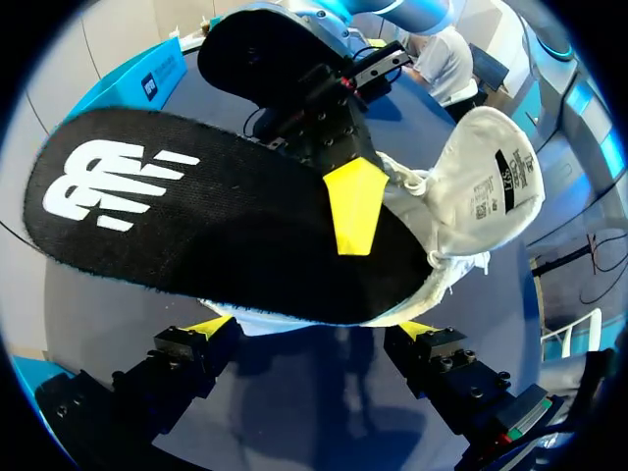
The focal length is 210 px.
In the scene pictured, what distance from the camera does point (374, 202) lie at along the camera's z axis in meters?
0.081

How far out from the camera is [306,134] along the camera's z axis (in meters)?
0.102

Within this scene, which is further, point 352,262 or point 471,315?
point 471,315

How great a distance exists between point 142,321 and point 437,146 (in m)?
0.487

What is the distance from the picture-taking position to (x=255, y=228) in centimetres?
6.1

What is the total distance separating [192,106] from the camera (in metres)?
0.290

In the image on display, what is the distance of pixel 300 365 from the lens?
16.0 cm

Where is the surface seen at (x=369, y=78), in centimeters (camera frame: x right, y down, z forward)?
(3.2, -8.9, 8.5)

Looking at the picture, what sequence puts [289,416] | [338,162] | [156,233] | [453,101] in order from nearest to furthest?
[156,233]
[338,162]
[289,416]
[453,101]

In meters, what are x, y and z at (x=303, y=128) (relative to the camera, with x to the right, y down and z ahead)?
(-0.005, -0.064, 0.106)

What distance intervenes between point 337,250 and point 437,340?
5.4 cm

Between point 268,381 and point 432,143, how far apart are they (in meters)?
0.403

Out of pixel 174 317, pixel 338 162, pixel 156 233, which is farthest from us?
pixel 174 317

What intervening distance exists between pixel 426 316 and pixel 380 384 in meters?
0.083

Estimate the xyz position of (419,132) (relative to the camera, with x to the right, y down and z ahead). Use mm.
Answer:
(187, -187, 292)

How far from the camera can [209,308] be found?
0.172m

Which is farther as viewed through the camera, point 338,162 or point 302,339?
point 302,339

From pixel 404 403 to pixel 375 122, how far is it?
38.5 cm

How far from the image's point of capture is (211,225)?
0.053 meters

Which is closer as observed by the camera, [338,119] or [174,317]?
[338,119]

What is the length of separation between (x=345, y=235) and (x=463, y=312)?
21.2 cm

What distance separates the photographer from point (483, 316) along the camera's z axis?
0.596ft

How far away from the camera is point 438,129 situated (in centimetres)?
30.8
